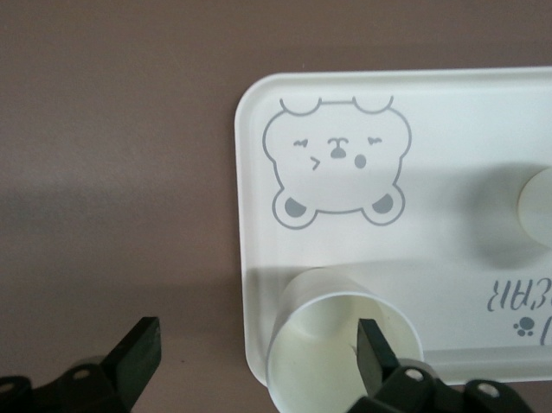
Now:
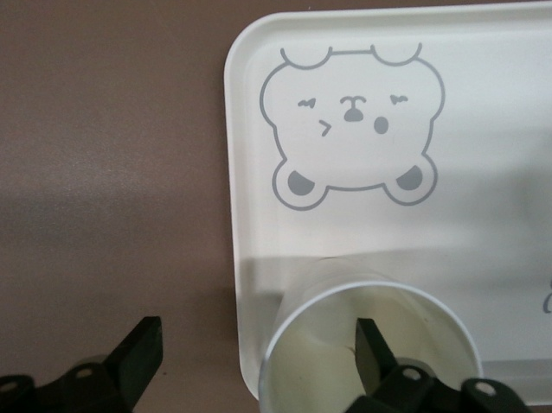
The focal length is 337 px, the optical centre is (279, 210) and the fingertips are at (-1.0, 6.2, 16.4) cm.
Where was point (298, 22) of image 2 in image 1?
[294, 79]
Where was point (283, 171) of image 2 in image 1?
[281, 198]
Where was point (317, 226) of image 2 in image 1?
[308, 242]
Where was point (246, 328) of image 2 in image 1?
[251, 326]
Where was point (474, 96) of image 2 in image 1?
[435, 138]
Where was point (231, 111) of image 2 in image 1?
[240, 149]
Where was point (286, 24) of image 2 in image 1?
[286, 81]
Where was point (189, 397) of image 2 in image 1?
[202, 381]
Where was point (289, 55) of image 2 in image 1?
[286, 104]
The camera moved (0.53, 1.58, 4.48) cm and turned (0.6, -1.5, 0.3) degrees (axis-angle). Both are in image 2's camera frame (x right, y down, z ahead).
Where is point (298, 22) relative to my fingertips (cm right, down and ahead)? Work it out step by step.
Same point in image 1: (294, 79)
Lens distortion: small
With the camera's turn undone = (294, 79) rotated by (-0.6, 1.5, -0.3) degrees = (302, 83)
Disparity in y = 83 − 22 = 61 px
Pixels from centre = 83 − 210 = -127 px
Depth = (focal length × move down − pixels from centre × move ahead) ÷ disparity = (337 × 1.58 − (-127) × 4.48) ÷ 61 = (532.46 − (-568.96)) ÷ 61 = 1101.42 ÷ 61 = 18.1 cm
Right of the camera ≈ 1.0 cm
Down from the camera ≈ -10.3 cm
From the fingertips = (right, down, depth) − fingertips = (1.0, -10.3, 18.1) − (-1.0, 6.2, 16.4) = (2.0, -16.5, 1.7) cm
Between the fingers? no
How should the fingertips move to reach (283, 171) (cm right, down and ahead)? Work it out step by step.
Same point in image 1: (281, 198)
Lens distortion: small
With the camera's turn undone = (281, 198) rotated by (-0.6, 1.5, -0.3) degrees = (290, 201)
Disparity in y = 201 − 171 = 30 px
Pixels from centre = 201 − 210 = -9 px
Depth = (focal length × move down − pixels from centre × move ahead) ÷ disparity = (337 × 1.58 − (-9) × 4.48) ÷ 30 = (532.46 − (-40.32)) ÷ 30 = 572.78 ÷ 30 = 19.1 cm
Right of the camera = (x − centre x) × depth ÷ focal length = (283 − 279) × 19.1 ÷ 337 = 0.2 cm
Down from the camera = (y − centre y) × depth ÷ focal length = (171 − 210) × 19.1 ÷ 337 = -2.2 cm
From the fingertips = (right, down, depth) − fingertips = (0.2, -2.2, 19.1) − (-1.0, 6.2, 16.4) = (1.2, -8.4, 2.7) cm
Between the fingers? no
